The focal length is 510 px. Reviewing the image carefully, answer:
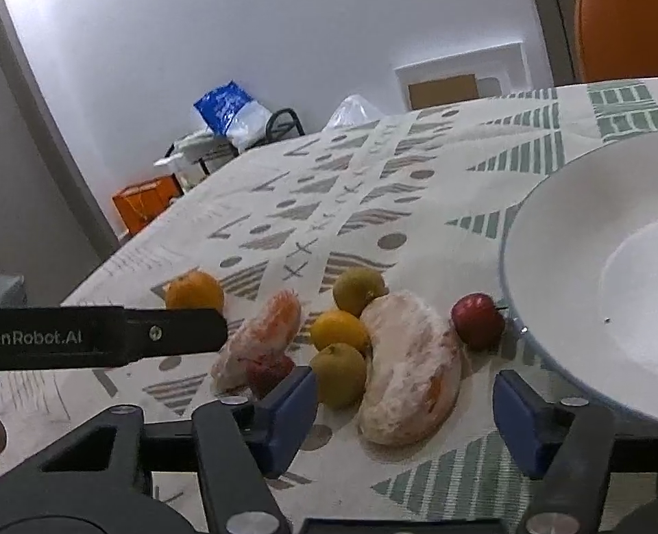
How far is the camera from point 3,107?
89.45 inches

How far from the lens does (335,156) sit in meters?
0.504

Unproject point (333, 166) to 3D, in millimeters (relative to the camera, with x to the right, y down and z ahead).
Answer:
(3, -95, 479)

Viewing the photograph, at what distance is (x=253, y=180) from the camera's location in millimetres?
540

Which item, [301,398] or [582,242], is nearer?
[301,398]

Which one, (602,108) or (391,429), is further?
(602,108)

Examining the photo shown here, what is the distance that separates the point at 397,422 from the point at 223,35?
204.0 cm

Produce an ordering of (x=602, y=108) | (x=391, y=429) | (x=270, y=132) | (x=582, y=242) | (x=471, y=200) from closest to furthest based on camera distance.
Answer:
(x=391, y=429) → (x=582, y=242) → (x=471, y=200) → (x=602, y=108) → (x=270, y=132)

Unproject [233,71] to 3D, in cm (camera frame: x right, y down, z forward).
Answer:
(-41.4, -80.0, 199.3)

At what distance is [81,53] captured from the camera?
2.264 meters

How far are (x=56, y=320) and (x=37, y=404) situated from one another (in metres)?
0.231

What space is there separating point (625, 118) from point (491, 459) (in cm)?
29.5

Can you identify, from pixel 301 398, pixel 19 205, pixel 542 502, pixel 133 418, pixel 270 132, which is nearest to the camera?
pixel 542 502

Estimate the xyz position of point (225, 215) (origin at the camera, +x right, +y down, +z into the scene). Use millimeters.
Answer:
(-100, -48, 481)

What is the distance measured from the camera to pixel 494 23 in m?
1.471

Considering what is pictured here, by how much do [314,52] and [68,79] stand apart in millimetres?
1528

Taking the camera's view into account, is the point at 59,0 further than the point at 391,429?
Yes

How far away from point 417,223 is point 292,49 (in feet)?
5.671

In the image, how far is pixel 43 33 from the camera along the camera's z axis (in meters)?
2.270

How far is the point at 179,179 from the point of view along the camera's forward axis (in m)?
2.195

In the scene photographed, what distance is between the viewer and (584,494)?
0.193 feet

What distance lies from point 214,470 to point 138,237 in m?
0.512

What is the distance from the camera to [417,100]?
1.700 metres
